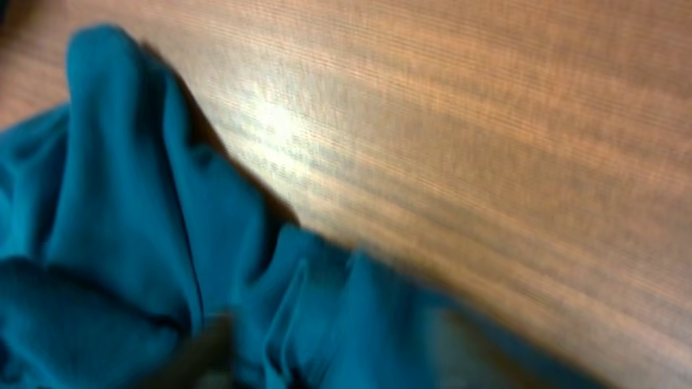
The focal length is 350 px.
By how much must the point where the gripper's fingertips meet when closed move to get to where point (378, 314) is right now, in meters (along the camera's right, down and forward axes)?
(0.016, 0.018, 0.058)

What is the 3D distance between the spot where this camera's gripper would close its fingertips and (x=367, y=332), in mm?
63

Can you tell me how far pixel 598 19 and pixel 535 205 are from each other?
9.0 cm

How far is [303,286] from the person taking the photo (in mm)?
168

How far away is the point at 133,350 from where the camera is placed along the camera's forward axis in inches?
7.10

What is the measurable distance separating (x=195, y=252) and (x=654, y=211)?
0.225 metres

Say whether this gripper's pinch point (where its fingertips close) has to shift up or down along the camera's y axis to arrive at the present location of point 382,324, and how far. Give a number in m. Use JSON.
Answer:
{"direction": "down", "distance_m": 0.022}

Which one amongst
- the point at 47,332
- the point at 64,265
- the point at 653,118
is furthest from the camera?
the point at 64,265

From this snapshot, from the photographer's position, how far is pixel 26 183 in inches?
8.51

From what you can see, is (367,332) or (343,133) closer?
(367,332)

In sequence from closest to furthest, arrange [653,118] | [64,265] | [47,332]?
[653,118] → [47,332] → [64,265]

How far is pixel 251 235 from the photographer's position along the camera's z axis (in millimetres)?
189

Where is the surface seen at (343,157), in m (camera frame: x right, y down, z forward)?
(0.000, -0.020, 0.192)

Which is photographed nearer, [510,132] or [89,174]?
[510,132]

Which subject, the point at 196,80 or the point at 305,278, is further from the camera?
the point at 196,80

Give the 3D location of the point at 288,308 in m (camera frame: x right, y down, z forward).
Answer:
(-0.026, 0.056, 0.169)

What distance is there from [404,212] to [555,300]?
7.8 cm

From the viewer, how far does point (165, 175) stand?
0.207 metres

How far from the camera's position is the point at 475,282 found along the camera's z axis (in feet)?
0.549

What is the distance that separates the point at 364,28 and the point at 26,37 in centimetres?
28.5

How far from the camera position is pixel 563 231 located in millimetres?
158

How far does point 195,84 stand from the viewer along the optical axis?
0.227 m

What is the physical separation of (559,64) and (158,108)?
221 mm

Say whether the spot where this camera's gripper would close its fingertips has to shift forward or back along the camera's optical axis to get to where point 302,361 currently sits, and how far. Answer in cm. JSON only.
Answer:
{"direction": "forward", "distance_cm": 6.9}

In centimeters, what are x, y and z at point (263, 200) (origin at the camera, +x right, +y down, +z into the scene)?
(-4.5, 0.4, 19.7)

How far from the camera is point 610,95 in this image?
15.6 centimetres

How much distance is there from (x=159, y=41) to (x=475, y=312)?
25.9 centimetres
